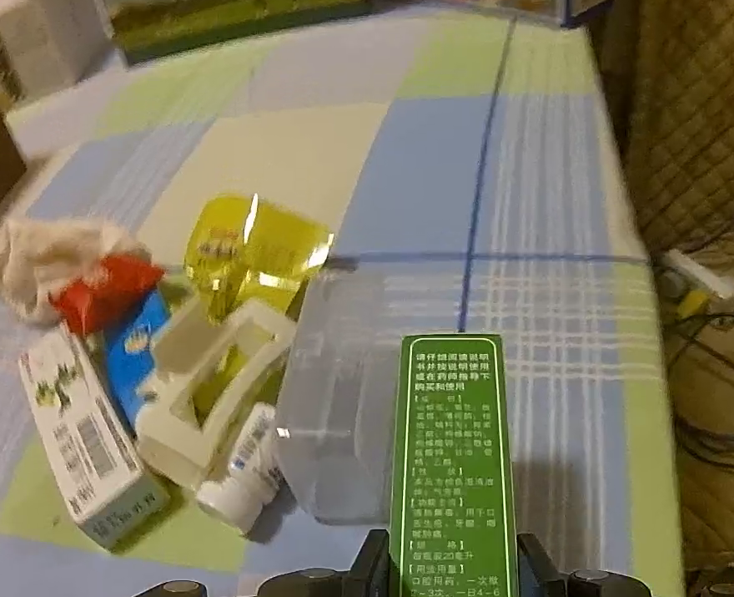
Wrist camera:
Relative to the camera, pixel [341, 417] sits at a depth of 8 inches.
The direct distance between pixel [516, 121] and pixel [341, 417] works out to 11 inches.
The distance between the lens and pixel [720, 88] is 22 inches.
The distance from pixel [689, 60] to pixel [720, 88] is 2 inches.
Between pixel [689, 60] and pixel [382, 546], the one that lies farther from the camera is pixel [689, 60].
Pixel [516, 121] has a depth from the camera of 16 inches.
